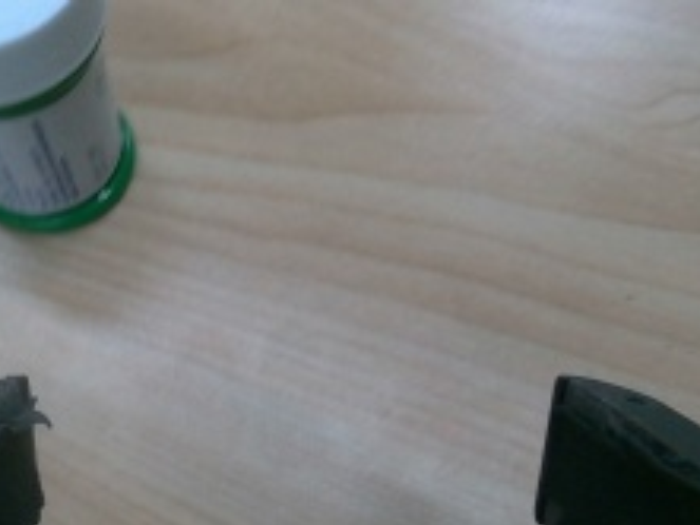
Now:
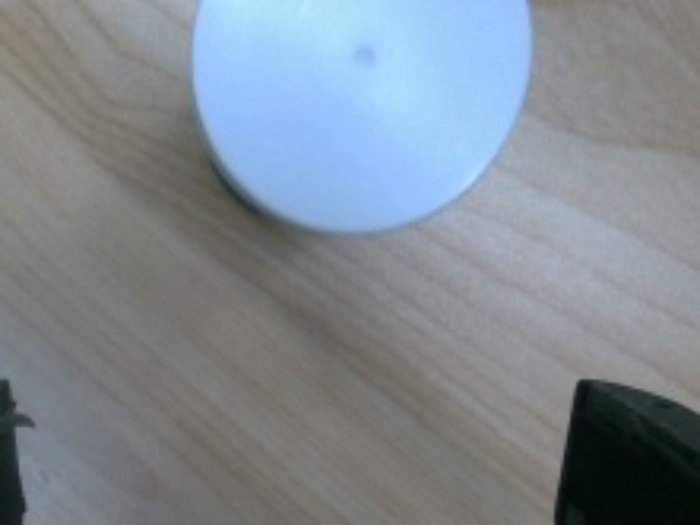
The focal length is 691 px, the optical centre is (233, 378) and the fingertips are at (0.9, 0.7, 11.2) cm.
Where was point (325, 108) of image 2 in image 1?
out of view
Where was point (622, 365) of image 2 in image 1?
[407, 276]
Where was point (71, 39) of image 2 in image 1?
out of view
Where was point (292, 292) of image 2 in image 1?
[72, 291]
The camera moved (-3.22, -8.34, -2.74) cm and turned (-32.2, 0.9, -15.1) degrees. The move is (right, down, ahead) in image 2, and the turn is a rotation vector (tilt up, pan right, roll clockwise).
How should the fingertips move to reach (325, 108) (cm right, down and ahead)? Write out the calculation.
Same point in image 1: out of view, so can't triangulate
Estimated depth ≈ 8.0 cm
Right of the camera = (x - centre x) × depth / focal length = (325 - 233) × 8.0 / 691 = 1.1 cm
Down from the camera = (y - centre y) × depth / focal length = (108 - 378) × 8.0 / 691 = -3.1 cm
From the fingertips = (right, down, depth) - fingertips = (1.1, -3.1, 8.0) - (0.9, 0.7, 11.2) = (0.2, -3.8, -3.2) cm
Would closing now pinch that exact spot? no
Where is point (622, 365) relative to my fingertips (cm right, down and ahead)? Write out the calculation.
Same point in image 1: (407, 276)
Lens distortion: small
Corrected for the turn = (407, 276) rotated by (32.2, -0.9, 15.1) degrees = (528, -135)
Shift in y = -135 - 365 = -500 px
Pixels from centre = -135 - 378 = -513 px
Depth = (focal length × move down - pixels from centre × move ahead) / shift = (691 × (-8.34) - (-513) × (-2.74)) / (-500) = (-5762.94 - 1405.62) / (-500) = -7168.56 / (-500) = 14.3 cm
Right of the camera = (x - centre x) × depth / focal length = (622 - 233) × 14.3 / 691 = 8.1 cm
Down from the camera = (y - centre y) × depth / focal length = (365 - 378) × 14.3 / 691 = -0.3 cm
From the fingertips = (right, down, depth) - fingertips = (8.1, -0.3, 14.3) - (0.9, 0.7, 11.2) = (7.2, -1.0, 3.1) cm
Would closing now pinch that exact spot? no
